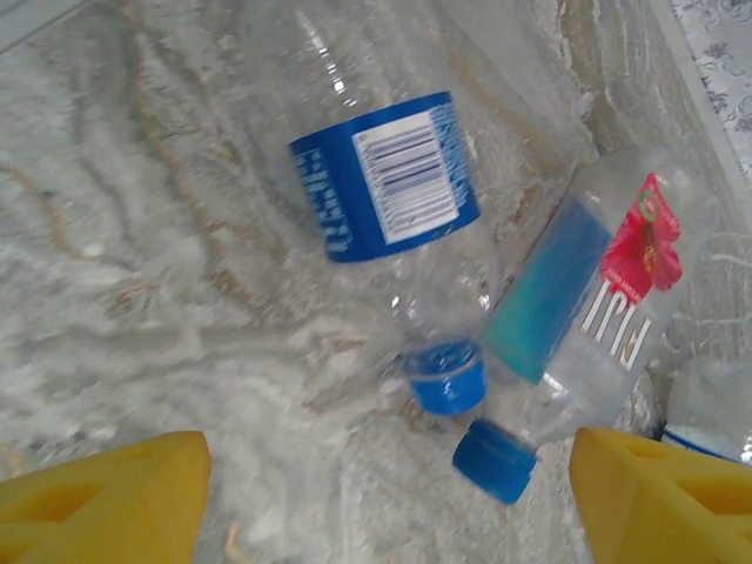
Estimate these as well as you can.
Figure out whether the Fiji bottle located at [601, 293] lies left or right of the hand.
Right.
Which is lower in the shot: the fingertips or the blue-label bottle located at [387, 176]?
The fingertips.
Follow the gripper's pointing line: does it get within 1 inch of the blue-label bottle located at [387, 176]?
Nope.
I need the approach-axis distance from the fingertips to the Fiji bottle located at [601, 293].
Approx. 9.1 centimetres.
